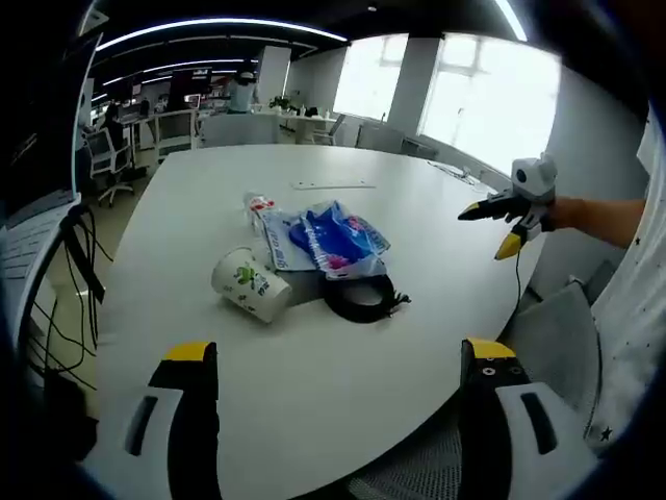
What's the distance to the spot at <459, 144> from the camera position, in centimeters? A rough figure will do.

Maybe 223 centimeters.

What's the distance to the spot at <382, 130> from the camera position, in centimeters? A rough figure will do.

Maybe 212 centimeters.

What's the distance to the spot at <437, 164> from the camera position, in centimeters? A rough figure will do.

Maybe 166 centimeters.

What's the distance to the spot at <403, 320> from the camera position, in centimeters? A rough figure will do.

Maybe 29 centimeters.

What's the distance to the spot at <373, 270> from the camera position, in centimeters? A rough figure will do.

Maybe 28 centimeters.

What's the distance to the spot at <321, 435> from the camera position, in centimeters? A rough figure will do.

Maybe 15 centimeters.

